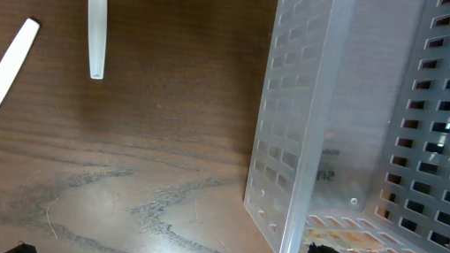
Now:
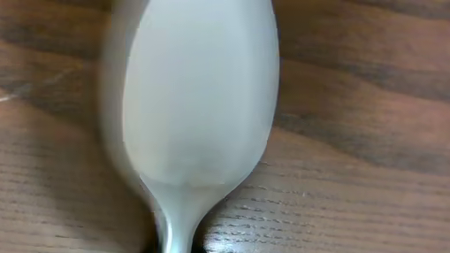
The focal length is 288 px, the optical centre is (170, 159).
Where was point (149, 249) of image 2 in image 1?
on the gripper
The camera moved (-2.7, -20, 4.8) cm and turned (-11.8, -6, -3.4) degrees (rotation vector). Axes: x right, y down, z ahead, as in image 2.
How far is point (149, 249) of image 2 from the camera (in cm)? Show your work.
In image 1: it moves with the camera, so can't triangulate
Estimated depth ≈ 8.7 cm
